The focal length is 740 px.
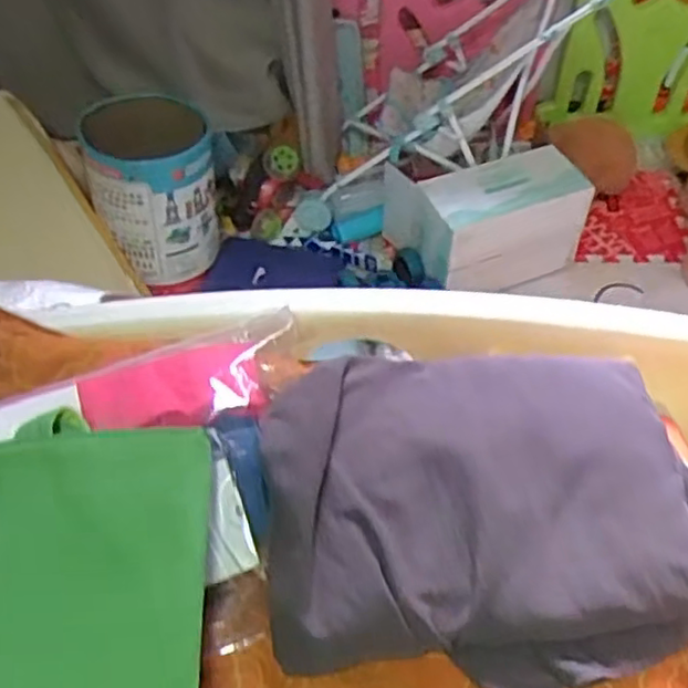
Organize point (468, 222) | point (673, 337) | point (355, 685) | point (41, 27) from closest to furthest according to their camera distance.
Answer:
point (355, 685) < point (673, 337) < point (468, 222) < point (41, 27)

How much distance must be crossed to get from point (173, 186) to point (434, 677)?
3.202 feet

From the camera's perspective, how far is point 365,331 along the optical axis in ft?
1.990

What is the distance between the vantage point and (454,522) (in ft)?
1.517

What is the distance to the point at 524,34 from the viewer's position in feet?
4.601

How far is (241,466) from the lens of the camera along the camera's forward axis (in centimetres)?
48.9

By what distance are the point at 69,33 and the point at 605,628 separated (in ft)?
4.936

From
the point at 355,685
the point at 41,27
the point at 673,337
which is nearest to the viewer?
the point at 355,685

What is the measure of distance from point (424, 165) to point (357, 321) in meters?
0.955

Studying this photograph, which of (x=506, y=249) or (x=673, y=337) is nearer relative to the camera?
(x=673, y=337)

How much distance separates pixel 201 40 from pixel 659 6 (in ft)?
3.092

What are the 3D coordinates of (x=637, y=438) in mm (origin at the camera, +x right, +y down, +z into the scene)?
(201, 65, 505)

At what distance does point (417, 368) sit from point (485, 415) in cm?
7.6

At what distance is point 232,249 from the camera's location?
4.559ft

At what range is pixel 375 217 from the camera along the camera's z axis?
149.0 cm

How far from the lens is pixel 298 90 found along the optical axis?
157.8cm

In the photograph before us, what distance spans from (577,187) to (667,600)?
971mm

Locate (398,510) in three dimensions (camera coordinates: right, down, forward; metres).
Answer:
(0.035, 0.105, 0.467)

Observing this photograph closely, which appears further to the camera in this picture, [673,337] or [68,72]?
[68,72]

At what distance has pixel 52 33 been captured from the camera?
1.503m

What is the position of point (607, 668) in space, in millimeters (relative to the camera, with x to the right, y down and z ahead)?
(158, 194, 441)

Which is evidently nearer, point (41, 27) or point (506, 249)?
point (506, 249)

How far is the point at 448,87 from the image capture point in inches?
56.09
